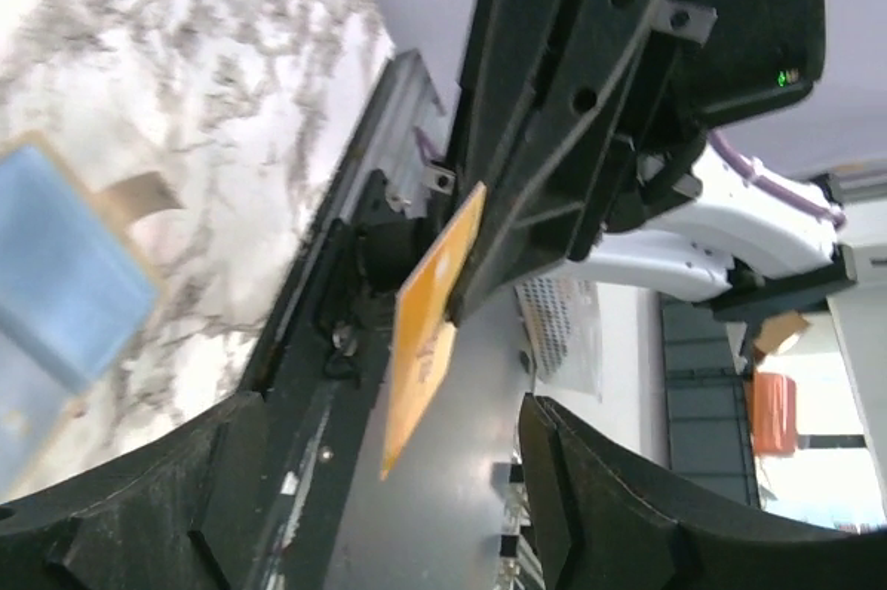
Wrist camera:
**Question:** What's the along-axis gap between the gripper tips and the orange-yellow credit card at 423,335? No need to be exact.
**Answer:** Approx. 0.02 metres.

